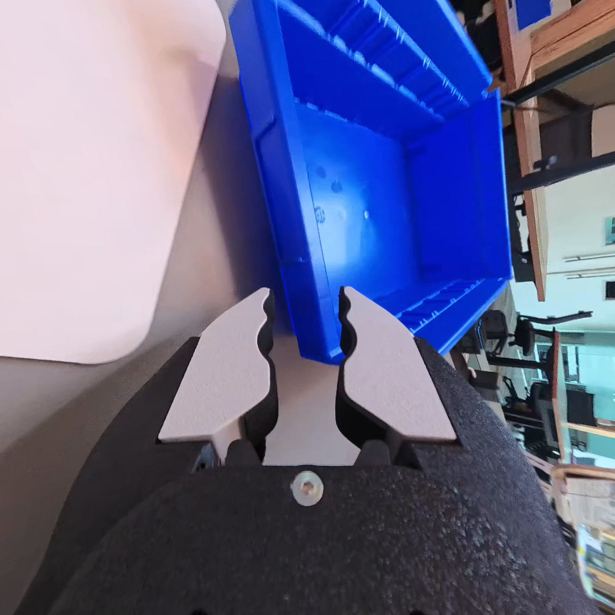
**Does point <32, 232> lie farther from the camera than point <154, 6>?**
Nope.

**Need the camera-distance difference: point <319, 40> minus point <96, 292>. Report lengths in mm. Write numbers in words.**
Thirty-nine millimetres.

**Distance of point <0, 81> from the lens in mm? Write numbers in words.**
One hundred two millimetres.

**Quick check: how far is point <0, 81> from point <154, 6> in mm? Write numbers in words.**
Ninety-three millimetres.

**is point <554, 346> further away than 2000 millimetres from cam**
Yep.

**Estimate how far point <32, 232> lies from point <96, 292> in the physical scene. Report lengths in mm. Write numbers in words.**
Thirty-two millimetres.

